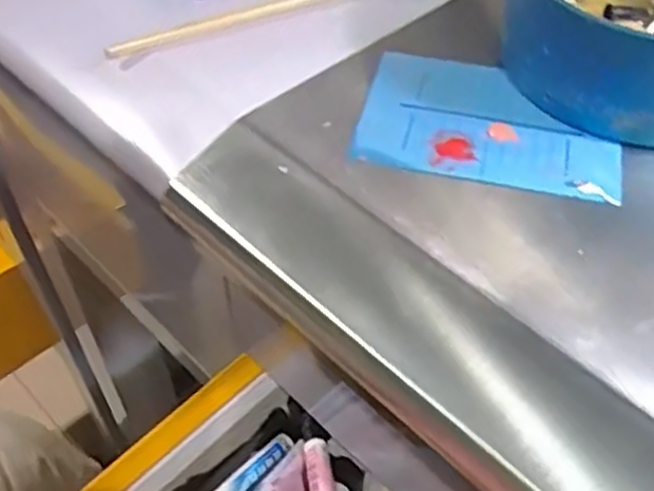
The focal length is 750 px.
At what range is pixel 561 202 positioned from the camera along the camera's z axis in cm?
21.5

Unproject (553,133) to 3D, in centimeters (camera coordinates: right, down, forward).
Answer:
(7.2, -3.6, 23.6)

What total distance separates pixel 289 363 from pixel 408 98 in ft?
0.496

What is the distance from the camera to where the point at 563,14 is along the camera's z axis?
0.216 metres

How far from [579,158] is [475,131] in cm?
3.3

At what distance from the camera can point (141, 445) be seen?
312 mm

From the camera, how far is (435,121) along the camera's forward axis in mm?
241

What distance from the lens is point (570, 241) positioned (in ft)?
0.672

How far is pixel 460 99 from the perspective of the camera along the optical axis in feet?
0.811

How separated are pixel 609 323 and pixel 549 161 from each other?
0.060 metres

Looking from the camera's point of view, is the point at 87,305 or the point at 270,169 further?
the point at 87,305

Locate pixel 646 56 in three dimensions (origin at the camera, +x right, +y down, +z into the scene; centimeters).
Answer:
(9.2, -5.4, 21.1)

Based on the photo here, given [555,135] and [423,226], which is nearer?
[423,226]

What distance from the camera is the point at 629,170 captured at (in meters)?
0.224

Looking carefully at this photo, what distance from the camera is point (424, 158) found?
23.0 centimetres

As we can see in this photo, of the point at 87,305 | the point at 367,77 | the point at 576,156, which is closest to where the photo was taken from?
the point at 576,156

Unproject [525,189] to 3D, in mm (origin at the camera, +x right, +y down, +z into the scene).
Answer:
(59, -17, 220)

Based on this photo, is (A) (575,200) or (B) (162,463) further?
(B) (162,463)

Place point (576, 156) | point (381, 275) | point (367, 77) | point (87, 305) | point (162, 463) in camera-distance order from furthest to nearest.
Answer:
point (87, 305), point (162, 463), point (367, 77), point (576, 156), point (381, 275)

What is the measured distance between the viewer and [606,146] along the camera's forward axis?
23.0 centimetres

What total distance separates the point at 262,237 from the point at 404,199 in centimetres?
4.3

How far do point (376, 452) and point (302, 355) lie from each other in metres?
0.057

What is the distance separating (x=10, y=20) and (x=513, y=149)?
0.491 metres
